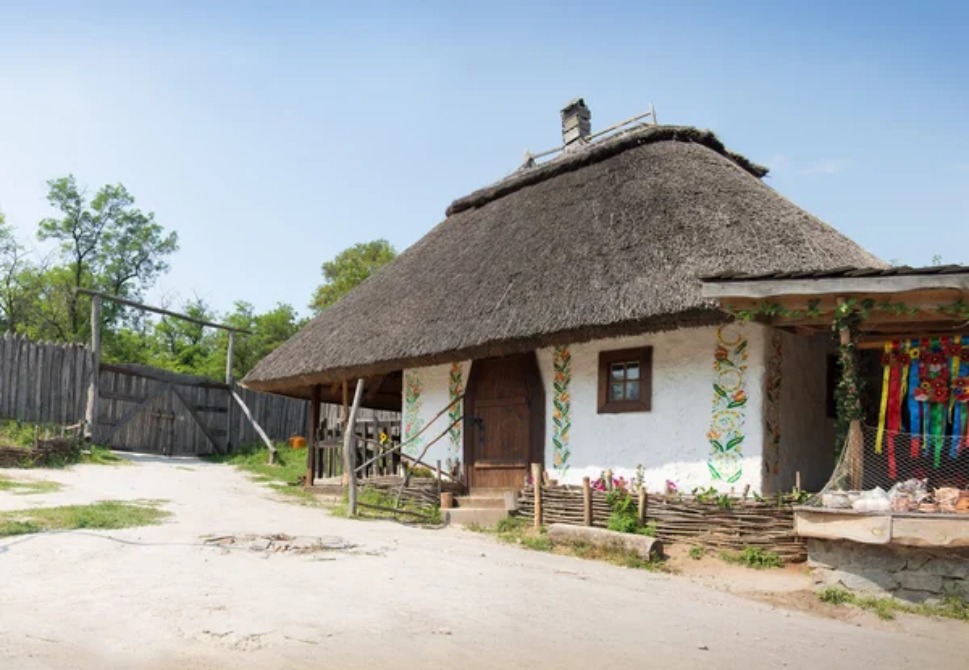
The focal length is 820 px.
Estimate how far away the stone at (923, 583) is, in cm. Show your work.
Edge pixels: (899, 579), (943, 582)
Actual span ≈ 35.1 cm
Apparent span = √((943 - 899)² + (582 - 579)²) = 44 px
Distance from the camera = focal length · actual span / apparent span = 820 · 35.1 / 44 = 654.1 cm
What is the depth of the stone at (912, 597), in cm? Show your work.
Edge pixels: (892, 594), (939, 598)
Actual span ≈ 37.3 cm
Apparent span = √((939 - 892)² + (598 - 594)²) = 47 px
Distance from the camera = focal length · actual span / apparent span = 820 · 37.3 / 47 = 650.8 cm
